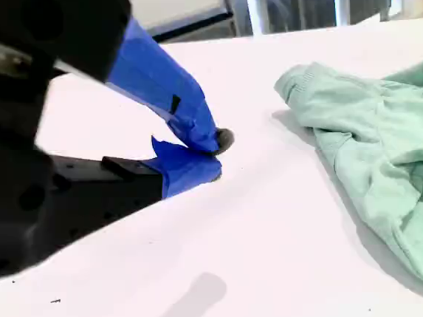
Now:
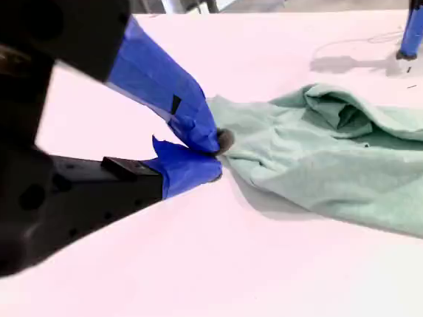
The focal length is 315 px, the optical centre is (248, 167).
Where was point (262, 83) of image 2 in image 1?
[365, 72]
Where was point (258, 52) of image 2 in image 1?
[361, 48]
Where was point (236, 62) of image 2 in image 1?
[334, 58]
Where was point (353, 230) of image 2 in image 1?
out of view
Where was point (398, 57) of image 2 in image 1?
out of view
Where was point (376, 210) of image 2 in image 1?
out of view
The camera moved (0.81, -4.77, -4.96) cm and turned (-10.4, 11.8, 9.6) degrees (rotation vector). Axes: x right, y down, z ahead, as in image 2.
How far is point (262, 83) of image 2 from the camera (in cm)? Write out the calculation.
Same point in image 1: (365, 72)
Lens distortion: too large to triangulate
Depth by eye ≈ 27.7 cm
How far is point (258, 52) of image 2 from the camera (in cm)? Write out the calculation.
Same point in image 1: (361, 48)
Lens distortion: too large to triangulate
Depth by eye ≈ 31.5 cm
